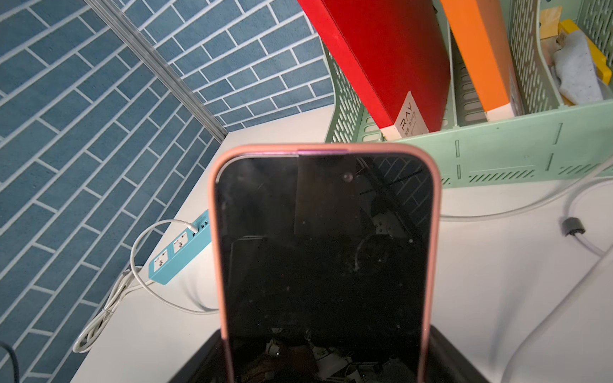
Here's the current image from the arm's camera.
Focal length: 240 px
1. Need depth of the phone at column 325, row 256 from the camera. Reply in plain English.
The phone at column 325, row 256 appears at a camera distance of 7.7 centimeters.
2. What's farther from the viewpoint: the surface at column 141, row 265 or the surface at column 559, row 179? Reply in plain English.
Of the surface at column 141, row 265 and the surface at column 559, row 179, the camera is farther from the surface at column 141, row 265.
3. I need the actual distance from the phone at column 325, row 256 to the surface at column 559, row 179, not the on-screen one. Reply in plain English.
The actual distance between the phone at column 325, row 256 and the surface at column 559, row 179 is close to 31.8 centimeters.
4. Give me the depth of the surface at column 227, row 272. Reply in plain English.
Judging by eye, the surface at column 227, row 272 is 8.0 centimeters from the camera.
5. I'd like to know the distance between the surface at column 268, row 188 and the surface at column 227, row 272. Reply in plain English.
Taking depth into account, the surface at column 268, row 188 and the surface at column 227, row 272 are 3.0 centimeters apart.
